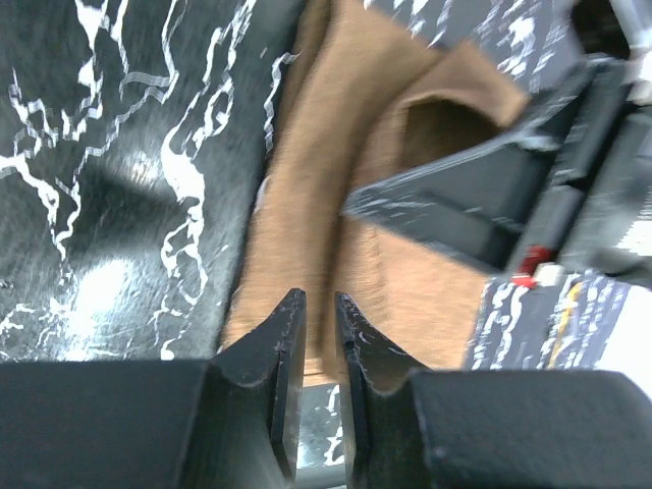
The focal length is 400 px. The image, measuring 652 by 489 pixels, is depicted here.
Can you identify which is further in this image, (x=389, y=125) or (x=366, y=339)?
(x=389, y=125)

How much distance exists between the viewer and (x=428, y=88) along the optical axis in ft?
0.78

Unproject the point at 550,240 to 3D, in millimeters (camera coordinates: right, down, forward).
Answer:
(96, -3, 169)

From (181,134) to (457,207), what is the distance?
0.13m

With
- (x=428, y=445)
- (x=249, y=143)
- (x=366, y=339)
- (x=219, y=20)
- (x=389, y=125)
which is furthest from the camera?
(x=389, y=125)

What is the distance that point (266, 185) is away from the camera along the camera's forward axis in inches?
8.64

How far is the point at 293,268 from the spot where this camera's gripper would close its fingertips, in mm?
97

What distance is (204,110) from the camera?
190 millimetres

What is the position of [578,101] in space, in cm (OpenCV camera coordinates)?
(10.3, -6.0, 16.1)

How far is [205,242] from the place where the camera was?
208mm

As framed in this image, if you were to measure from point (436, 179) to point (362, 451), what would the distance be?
138 millimetres

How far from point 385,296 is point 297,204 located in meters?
0.09

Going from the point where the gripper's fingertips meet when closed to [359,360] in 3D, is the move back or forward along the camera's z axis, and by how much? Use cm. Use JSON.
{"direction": "back", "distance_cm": 6.7}

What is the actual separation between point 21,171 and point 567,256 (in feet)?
0.73

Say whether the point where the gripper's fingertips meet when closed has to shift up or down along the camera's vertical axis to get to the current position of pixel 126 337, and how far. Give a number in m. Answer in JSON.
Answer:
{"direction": "down", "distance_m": 0.025}

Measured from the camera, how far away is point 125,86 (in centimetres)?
16.8

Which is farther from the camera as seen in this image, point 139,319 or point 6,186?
point 139,319

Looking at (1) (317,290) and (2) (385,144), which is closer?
(2) (385,144)

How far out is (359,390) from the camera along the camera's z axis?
2.72 inches

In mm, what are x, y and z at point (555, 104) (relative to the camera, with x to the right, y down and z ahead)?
(94, -59, 161)

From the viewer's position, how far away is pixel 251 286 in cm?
23.0

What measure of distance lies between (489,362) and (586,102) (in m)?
0.34

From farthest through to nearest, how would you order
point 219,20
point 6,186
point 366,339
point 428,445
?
point 219,20, point 6,186, point 366,339, point 428,445

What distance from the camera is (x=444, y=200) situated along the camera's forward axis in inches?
7.04

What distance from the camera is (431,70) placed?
0.25 metres

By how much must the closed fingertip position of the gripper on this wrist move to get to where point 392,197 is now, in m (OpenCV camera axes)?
(0.032, -0.043, 0.033)

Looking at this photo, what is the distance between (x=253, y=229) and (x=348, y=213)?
6.3 centimetres
